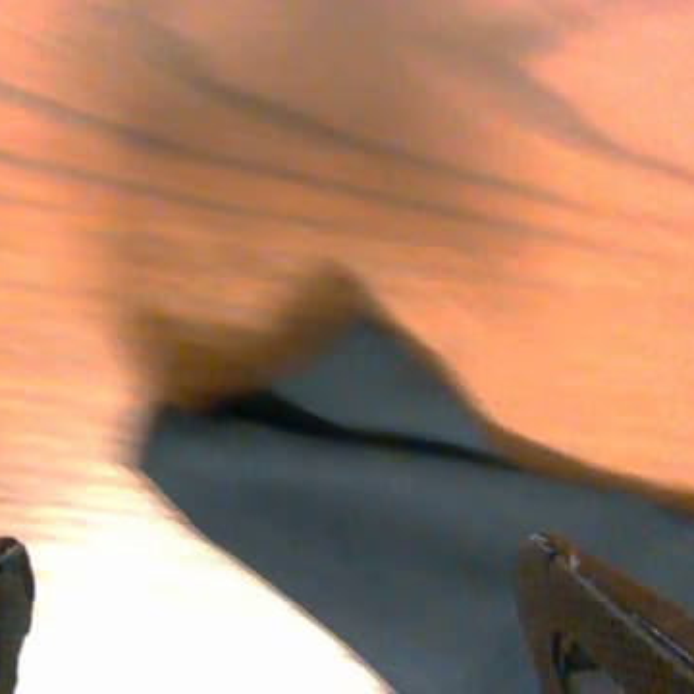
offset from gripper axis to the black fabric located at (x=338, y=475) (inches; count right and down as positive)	0.8, 1.9
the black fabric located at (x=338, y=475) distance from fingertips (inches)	4.0
